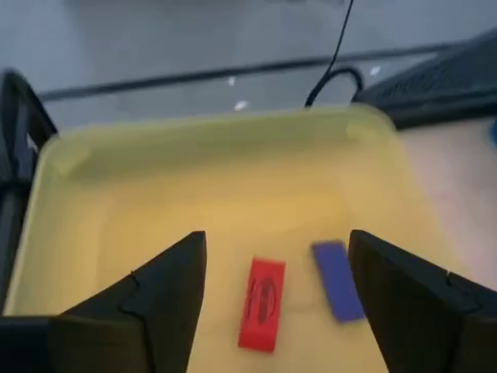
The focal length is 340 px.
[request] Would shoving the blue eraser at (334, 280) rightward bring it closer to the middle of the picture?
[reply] no
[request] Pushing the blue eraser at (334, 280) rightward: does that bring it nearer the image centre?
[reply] no
